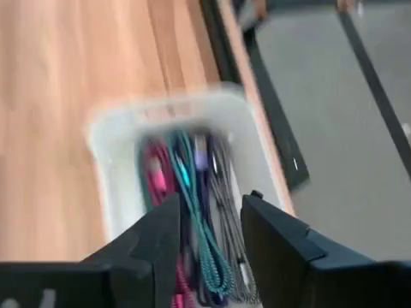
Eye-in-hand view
how far do I still have to push forward to be even with the bin near (114, 163)
Roughly is fine. Say it as you would aloud.
Answer:
six inches
The bin near (114, 163) left of the gripper?
Answer:
yes
